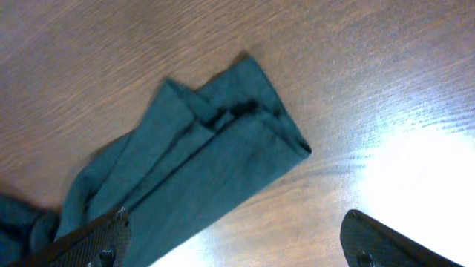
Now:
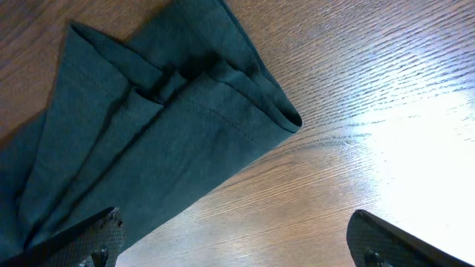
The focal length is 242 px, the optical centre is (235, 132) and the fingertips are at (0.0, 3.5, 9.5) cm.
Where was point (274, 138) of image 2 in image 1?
[291, 161]
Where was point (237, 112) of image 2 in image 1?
[266, 140]
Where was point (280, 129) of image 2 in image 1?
[296, 154]
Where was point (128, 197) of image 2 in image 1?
[175, 205]
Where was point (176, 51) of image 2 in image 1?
[228, 98]
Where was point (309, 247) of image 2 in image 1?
out of view
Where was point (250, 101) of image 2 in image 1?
[275, 134]
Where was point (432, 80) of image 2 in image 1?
[422, 123]
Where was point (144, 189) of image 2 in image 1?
[189, 198]
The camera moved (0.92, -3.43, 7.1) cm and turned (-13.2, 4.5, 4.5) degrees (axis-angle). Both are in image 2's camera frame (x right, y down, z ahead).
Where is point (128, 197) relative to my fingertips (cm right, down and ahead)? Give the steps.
Match in image 1: (175, 205)
Lens distortion: small
Without the rotation = (175, 205) rotated by (13.2, -4.5, -4.5) degrees = (161, 153)
Shift in y = 153 - 197 = -44 px
Pixels from centre = 153 - 132 = 21 px
Depth = (focal length * move down - pixels from centre * move ahead) / shift = (242 * (-3.43) - 21 * 7.1) / (-44) = (-830.06 - 149.1) / (-44) = -979.16 / (-44) = 22.3 cm
Right of the camera = (x - centre x) * depth / focal length = (128 - 235) * 22.3 / 242 = -9.9 cm
Down from the camera = (y - centre y) * depth / focal length = (197 - 132) * 22.3 / 242 = 6.0 cm
Offset = (right, down, depth) - fingertips = (-9.9, 6.0, 22.3) - (0.0, 3.5, 9.5) = (-9.9, 2.5, 12.8) cm
Would closing now pinch that exact spot? no
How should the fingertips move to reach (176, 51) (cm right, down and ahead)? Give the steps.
Match in image 1: (228, 98)
Lens distortion: small
Without the rotation = (228, 98) rotated by (13.2, -4.5, -4.5) degrees = (203, 39)
Shift in x = 203 - 176 = 27 px
Pixels from centre = 203 - 235 = -32 px
Depth = (focal length * move right - pixels from centre * move ahead) / shift = (242 * 0.92 - (-32) * 7.1) / 27 = (222.64 - (-227.2)) / 27 = 449.84 / 27 = 16.7 cm
Right of the camera = (x - centre x) * depth / focal length = (176 - 235) * 16.7 / 242 = -4.1 cm
Down from the camera = (y - centre y) * depth / focal length = (51 - 132) * 16.7 / 242 = -5.6 cm
Offset = (right, down, depth) - fingertips = (-4.1, -5.6, 16.7) - (0.0, 3.5, 9.5) = (-4.1, -9.1, 7.2) cm
Would closing now pinch that exact spot? no
